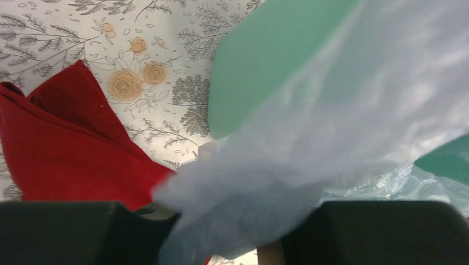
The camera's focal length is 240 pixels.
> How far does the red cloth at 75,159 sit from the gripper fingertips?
17.5 cm
